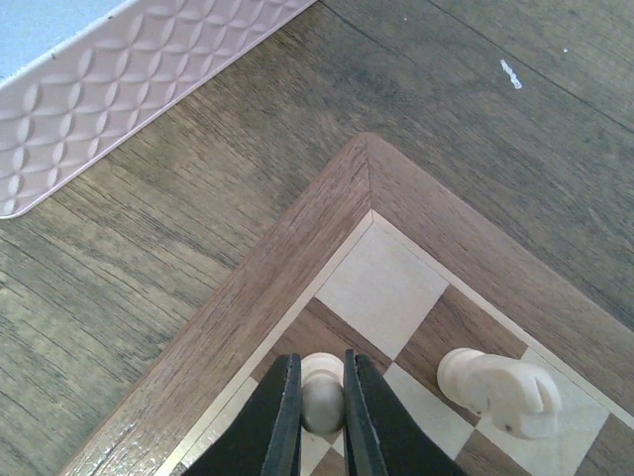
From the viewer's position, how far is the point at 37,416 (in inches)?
5.11

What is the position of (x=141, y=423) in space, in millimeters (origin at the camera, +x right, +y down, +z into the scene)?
(-49, 52, 108)

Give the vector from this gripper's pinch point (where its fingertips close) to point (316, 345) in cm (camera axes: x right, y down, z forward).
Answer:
(-0.1, -0.2, 2.0)

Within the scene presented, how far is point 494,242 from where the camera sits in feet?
0.408

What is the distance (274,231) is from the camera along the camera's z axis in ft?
0.397

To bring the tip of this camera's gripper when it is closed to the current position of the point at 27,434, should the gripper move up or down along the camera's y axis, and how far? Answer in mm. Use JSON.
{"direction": "down", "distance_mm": 32}

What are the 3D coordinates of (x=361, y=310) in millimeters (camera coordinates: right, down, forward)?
(14, 22, 118)

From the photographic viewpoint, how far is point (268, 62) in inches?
6.29

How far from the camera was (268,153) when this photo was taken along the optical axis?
0.152m

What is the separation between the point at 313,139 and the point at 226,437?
11.9cm

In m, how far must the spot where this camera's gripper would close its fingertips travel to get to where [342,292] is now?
0.030

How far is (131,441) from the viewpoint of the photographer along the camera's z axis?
0.107 m

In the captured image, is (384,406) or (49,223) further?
(49,223)

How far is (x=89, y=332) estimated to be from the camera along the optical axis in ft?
0.446

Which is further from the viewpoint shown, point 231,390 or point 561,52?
point 561,52

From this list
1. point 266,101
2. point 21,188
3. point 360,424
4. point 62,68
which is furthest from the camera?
point 266,101

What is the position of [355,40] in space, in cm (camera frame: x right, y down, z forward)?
(1.7, -8.4, 16.4)

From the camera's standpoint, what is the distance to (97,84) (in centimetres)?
11.9

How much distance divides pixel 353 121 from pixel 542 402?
0.383ft

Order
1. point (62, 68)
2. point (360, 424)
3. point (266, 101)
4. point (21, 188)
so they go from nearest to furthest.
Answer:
point (360, 424)
point (62, 68)
point (21, 188)
point (266, 101)

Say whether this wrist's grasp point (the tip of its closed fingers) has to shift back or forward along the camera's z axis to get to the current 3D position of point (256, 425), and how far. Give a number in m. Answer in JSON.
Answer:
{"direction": "back", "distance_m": 0.034}

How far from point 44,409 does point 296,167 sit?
0.123m

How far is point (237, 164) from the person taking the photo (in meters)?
0.151

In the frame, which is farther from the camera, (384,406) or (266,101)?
(266,101)

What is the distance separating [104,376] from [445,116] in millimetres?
163

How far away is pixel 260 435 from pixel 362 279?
67 mm

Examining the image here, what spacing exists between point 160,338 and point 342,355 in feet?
0.219
